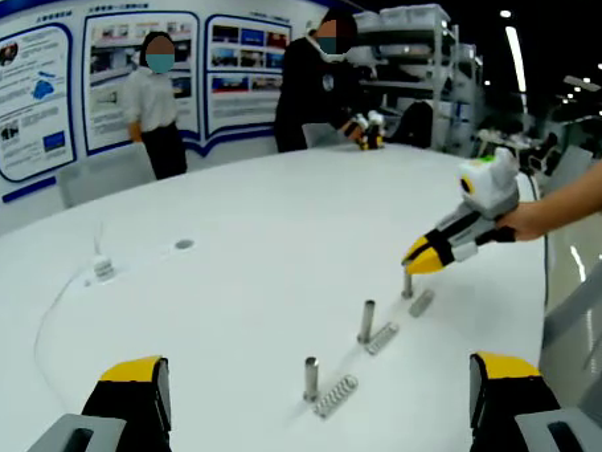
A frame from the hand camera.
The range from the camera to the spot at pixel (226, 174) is 1.0 m.
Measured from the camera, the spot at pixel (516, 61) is 2.8 m away.
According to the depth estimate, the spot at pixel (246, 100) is 2.3 m from the camera.
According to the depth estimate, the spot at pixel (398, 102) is 3.4 m from the camera.
